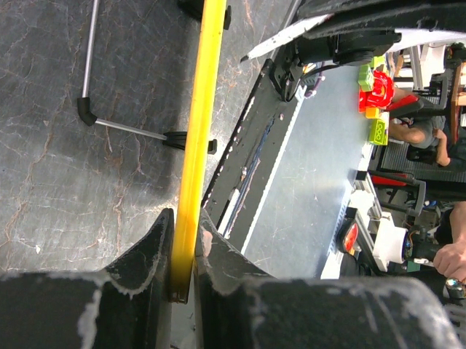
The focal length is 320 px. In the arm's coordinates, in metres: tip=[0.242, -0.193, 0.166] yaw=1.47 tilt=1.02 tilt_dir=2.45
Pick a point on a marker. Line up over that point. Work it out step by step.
Marker: pixel (300, 27)
Going straight down, the gripper lands at: (53, 184)
Gap right in the picture ≈ 0.132 m
Gap up in the picture ≈ 0.122 m
Picture right, in the arm's axes = (cos(yaw), sin(yaw)) = (cos(1.47), sin(1.47)) = (0.101, 0.995)
Picture up, in the arm's axes = (-sin(yaw), cos(yaw)) = (-0.995, 0.101)
Move = gap right · picture right + gap up · picture up = 0.132 · (0.101, 0.995) + 0.122 · (-0.995, 0.101) = (-0.108, 0.144) m
New position = tip + move = (0.242, -0.193) + (-0.108, 0.144) = (0.134, -0.049) m
Distance to move = √((-0.108)² + 0.144²) = 0.180 m
Lined up before moving (within 0.02 m)? 0.180 ≥ 0.02, so no
